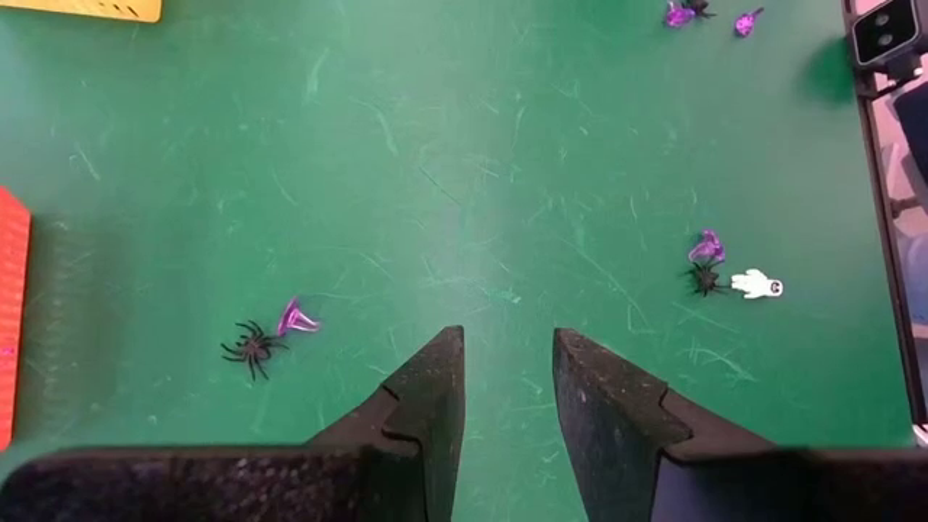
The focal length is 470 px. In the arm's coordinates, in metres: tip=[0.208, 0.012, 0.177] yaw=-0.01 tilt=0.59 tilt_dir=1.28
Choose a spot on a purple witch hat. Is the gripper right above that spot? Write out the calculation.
Purple witch hat: pixel (295, 321)
Spot straight below the gripper: (431, 360)
Error right in the picture ≈ -0.080 m
Error up in the picture ≈ 0.022 m
Picture right, in the arm's axes = (cos(yaw), sin(yaw)) = (cos(-0.01), sin(-0.01)) = (1.000, -0.010)
Picture up, in the arm's axes = (-sin(yaw), cos(yaw)) = (0.010, 1.000)
Move = error right · picture right + error up · picture up = -0.080 · (1.000, -0.010) + 0.022 · (0.010, 1.000) = (-0.080, 0.023) m
New position = tip + move = (0.208, 0.012) + (-0.080, 0.023) = (0.128, 0.035) m
Length of the move = √((-0.080)² + 0.023²) = 0.083 m
Lined up (within 0.02 m)? 0.083 ≥ 0.02, so no
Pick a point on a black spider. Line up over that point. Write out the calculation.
Black spider: pixel (703, 276)
Spot straight below the gripper: (431, 360)
Error right in the picture ≈ 0.192 m
Error up in the picture ≈ 0.059 m
Picture right, in the arm's axes = (cos(yaw), sin(yaw)) = (cos(-0.01), sin(-0.01)) = (1.000, -0.010)
Picture up, in the arm's axes = (-sin(yaw), cos(yaw)) = (0.010, 1.000)
Move = error right · picture right + error up · picture up = 0.192 · (1.000, -0.010) + 0.059 · (0.010, 1.000) = (0.193, 0.057) m
New position = tip + move = (0.208, 0.012) + (0.193, 0.057) = (0.401, 0.069) m
Length of the move = √(0.193² + 0.057²) = 0.201 m
Lined up already (within 0.02 m)? 0.201 ≥ 0.02, so no
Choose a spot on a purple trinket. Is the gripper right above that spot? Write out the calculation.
Purple trinket: pixel (746, 21)
Spot straight below the gripper: (431, 360)
Error right in the picture ≈ 0.253 m
Error up in the picture ≈ 0.274 m
Picture right, in the arm's axes = (cos(yaw), sin(yaw)) = (cos(-0.01), sin(-0.01)) = (1.000, -0.010)
Picture up, in the arm's axes = (-sin(yaw), cos(yaw)) = (0.010, 1.000)
Move = error right · picture right + error up · picture up = 0.253 · (1.000, -0.010) + 0.274 · (0.010, 1.000) = (0.256, 0.271) m
New position = tip + move = (0.208, 0.012) + (0.256, 0.271) = (0.464, 0.283) m
Length of the move = √(0.256² + 0.271²) = 0.373 m
Lined up (within 0.02 m)? 0.373 ≥ 0.02, so no
